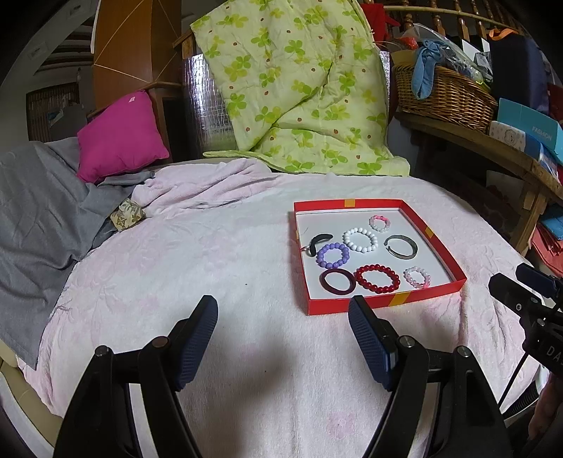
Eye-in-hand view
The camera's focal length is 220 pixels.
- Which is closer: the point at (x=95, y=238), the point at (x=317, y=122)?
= point at (x=95, y=238)
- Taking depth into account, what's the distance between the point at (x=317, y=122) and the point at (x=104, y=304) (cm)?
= 93.8
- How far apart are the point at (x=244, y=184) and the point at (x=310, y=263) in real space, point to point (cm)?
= 36.9
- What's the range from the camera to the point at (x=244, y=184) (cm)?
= 60.9
